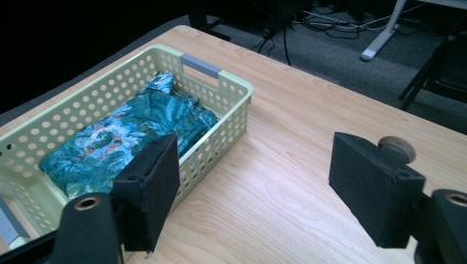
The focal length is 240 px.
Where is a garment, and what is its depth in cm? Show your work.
Pixel: (162, 112)
Edge pixels: (63, 191), (193, 97)
Apparent size = √((193 − 63)² + (191 − 97)²) = 160 px
True size ≈ 22.7 cm
Depth = focal length × true size ÷ apparent size = 240 × 22.7 ÷ 160 = 34.0 cm
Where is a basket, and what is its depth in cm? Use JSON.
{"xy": [34, 200], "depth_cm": 31.5}
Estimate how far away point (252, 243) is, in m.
0.277
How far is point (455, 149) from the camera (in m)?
0.340
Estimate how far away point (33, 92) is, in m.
1.295
